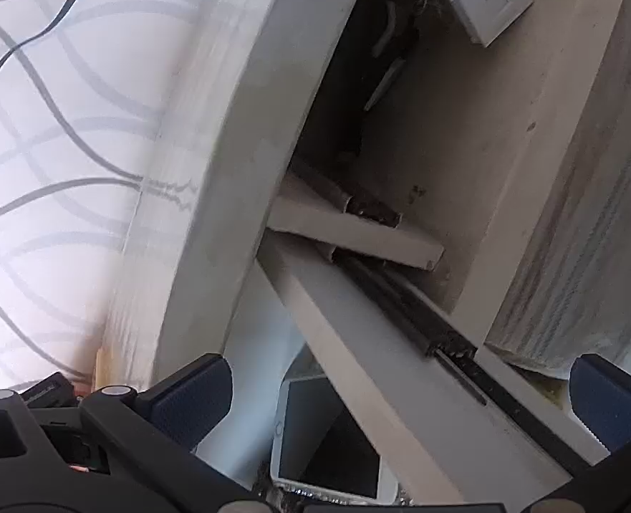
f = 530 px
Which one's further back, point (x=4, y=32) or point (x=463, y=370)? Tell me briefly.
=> From the camera's viewpoint, the farther of point (x=4, y=32) and point (x=463, y=370) is point (x=4, y=32).
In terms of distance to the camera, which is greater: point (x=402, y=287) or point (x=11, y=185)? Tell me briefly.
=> Between point (x=402, y=287) and point (x=11, y=185), the object deeper in the scene is point (x=11, y=185).
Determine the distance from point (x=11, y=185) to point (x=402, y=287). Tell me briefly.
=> The distance from point (x=11, y=185) to point (x=402, y=287) is 18.2 inches.
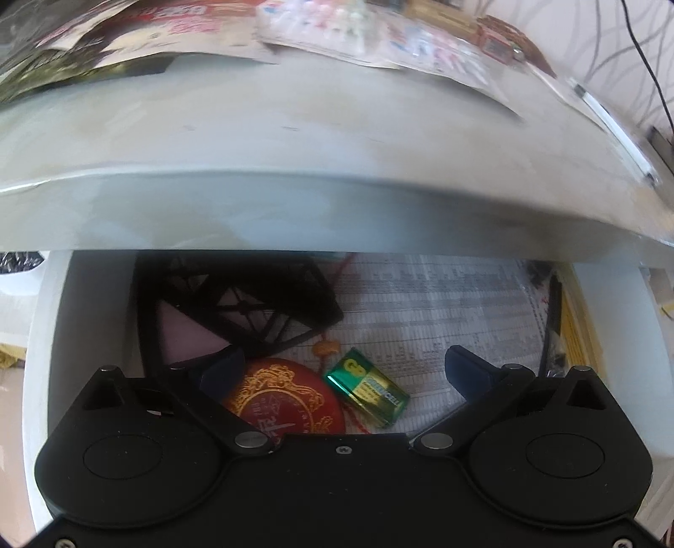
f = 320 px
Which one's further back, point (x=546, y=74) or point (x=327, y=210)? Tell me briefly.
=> From the camera's viewpoint, the farther of point (x=546, y=74) and point (x=327, y=210) is point (x=546, y=74).
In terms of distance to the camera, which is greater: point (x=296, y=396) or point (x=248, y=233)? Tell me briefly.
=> Between point (x=296, y=396) and point (x=248, y=233), the object deeper in the scene is point (x=296, y=396).
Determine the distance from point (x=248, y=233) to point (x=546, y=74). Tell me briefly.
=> The distance from point (x=248, y=233) to point (x=546, y=74) is 12.6 inches.
